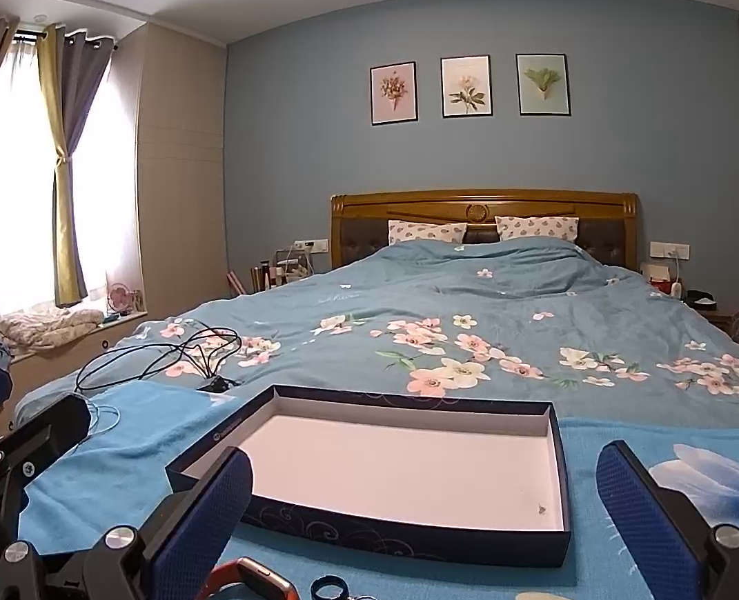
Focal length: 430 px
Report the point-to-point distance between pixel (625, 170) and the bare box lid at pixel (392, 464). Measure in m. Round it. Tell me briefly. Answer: My estimate is 2.3 m.
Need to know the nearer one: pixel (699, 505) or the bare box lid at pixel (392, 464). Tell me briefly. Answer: Pixel (699, 505).
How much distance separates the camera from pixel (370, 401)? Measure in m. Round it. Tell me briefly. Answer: 0.4 m, roughly.
